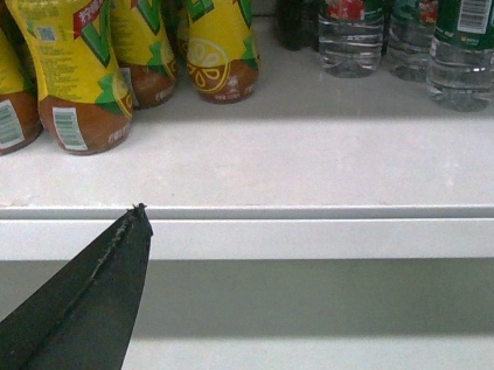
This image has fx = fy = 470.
1. Tell me whether the yellow teas is left or right of the end effector.
Options: right | left
left
2. Depth of the yellow teas from the viewer?
Options: 0.607 m | 0.143 m | 0.295 m
0.295 m
